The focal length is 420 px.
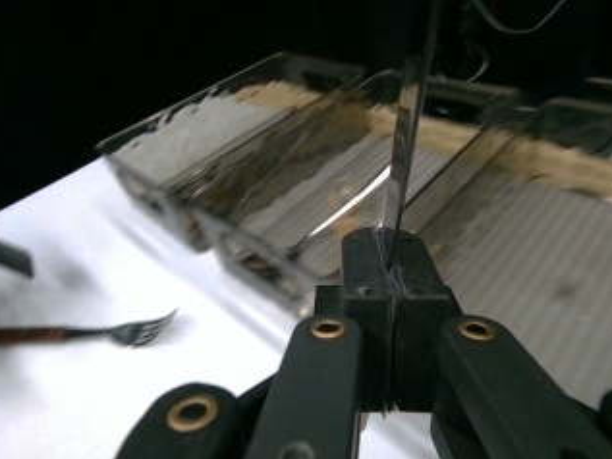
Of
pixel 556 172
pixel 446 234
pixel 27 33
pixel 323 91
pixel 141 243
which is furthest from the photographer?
pixel 27 33

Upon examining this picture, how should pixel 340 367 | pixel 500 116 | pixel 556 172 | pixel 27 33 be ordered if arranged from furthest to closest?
pixel 27 33
pixel 556 172
pixel 500 116
pixel 340 367

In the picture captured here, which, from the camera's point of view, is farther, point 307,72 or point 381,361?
point 307,72

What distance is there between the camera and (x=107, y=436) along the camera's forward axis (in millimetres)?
285

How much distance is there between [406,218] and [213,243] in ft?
0.530

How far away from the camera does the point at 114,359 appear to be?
1.088 ft

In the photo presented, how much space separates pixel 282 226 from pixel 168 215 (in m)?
0.104

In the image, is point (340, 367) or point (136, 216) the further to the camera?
point (136, 216)

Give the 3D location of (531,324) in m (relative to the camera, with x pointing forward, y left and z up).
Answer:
(0.272, -0.152, -0.065)

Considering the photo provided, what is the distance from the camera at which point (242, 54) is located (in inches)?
49.90

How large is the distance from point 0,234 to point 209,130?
0.265 meters

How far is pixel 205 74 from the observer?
119.8 centimetres

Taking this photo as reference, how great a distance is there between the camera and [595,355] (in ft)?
0.812

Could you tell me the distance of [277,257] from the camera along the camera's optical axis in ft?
0.874

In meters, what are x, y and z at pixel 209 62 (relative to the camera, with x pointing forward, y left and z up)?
(1.192, 0.267, 0.467)

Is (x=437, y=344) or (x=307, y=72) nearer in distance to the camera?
(x=437, y=344)

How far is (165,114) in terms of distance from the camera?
487 millimetres

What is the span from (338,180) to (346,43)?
49.71 inches

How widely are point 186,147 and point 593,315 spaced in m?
0.449

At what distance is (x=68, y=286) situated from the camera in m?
0.411

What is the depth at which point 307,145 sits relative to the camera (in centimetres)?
42.3

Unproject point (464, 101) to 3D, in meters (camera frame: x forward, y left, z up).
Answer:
(0.399, -0.155, 0.125)

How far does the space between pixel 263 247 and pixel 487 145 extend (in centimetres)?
19.7
